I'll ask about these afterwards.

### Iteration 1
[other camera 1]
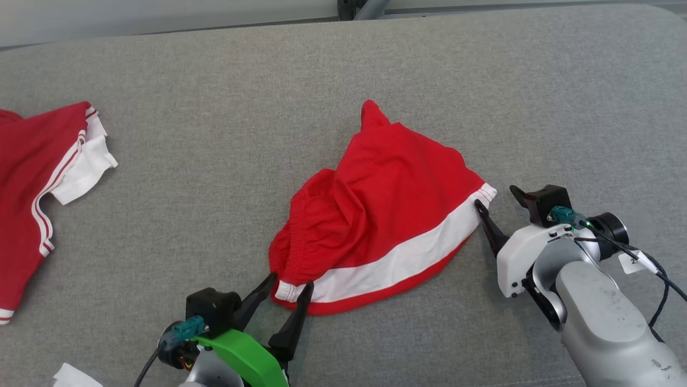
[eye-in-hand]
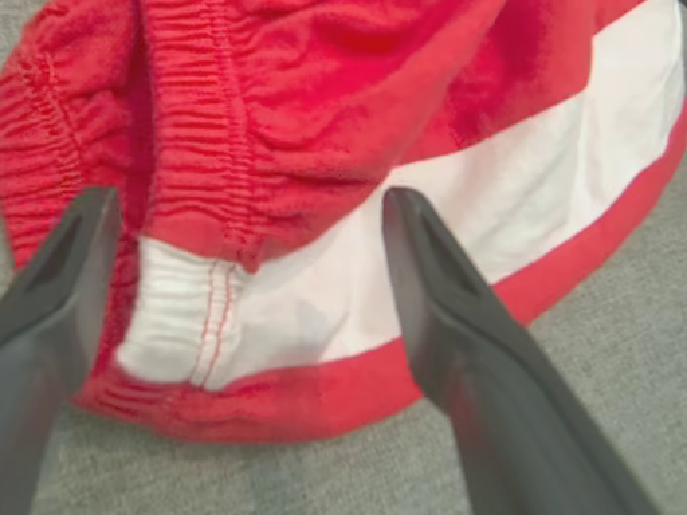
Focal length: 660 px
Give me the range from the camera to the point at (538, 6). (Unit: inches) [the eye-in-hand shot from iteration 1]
~5.8 inches
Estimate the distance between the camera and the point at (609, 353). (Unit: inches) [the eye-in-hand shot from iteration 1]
~7.4 inches

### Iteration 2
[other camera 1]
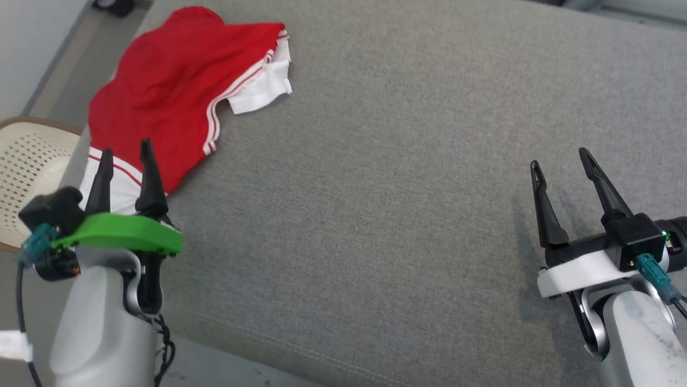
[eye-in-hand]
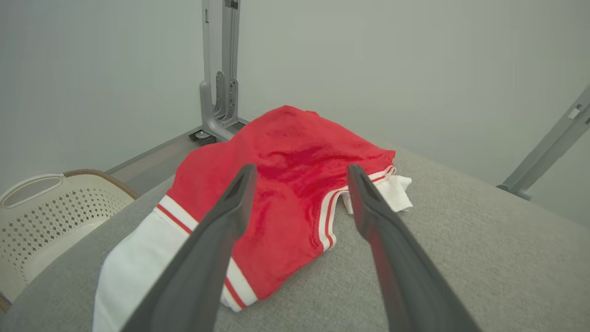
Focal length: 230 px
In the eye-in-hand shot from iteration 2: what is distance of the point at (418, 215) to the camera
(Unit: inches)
~10.7 inches
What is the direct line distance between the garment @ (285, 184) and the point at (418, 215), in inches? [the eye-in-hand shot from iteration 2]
~6.6 inches
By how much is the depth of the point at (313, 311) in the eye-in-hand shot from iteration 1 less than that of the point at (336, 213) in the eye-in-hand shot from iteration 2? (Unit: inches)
5.1 inches
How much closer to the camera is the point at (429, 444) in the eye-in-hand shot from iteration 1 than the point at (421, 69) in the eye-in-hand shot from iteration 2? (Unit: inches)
14.1 inches
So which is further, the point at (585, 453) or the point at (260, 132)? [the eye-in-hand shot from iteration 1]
the point at (260, 132)
